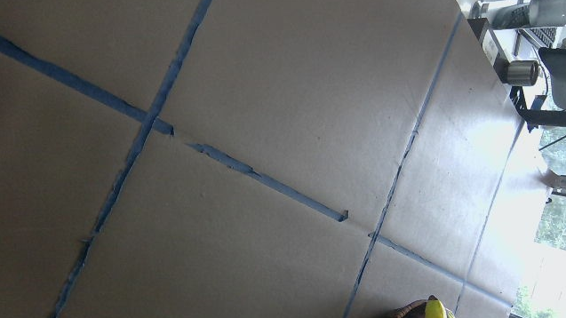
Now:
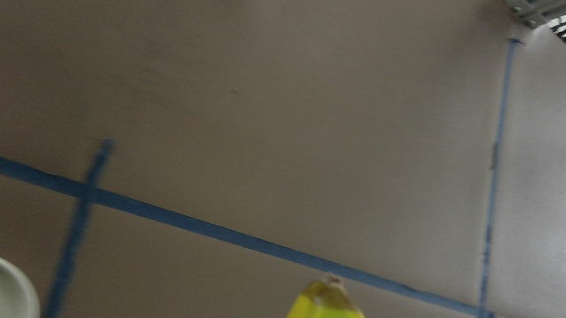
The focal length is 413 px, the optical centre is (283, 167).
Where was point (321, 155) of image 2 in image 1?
out of view
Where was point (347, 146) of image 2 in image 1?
out of view
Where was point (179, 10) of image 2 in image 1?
out of view
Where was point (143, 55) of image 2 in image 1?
out of view
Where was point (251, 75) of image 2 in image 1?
out of view
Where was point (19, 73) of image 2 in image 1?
out of view
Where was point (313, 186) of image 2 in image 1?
out of view
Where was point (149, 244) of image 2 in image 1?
out of view
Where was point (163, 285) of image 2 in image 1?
out of view
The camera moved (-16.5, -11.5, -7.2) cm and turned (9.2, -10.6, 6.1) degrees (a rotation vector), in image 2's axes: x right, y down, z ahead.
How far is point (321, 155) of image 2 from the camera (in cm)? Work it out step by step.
Match in image 1: out of view, so can't triangulate
Estimated depth ≈ 39.0 cm
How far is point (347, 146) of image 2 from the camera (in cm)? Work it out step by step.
Match in image 1: out of view, so can't triangulate
Estimated depth ≈ 40.8 cm
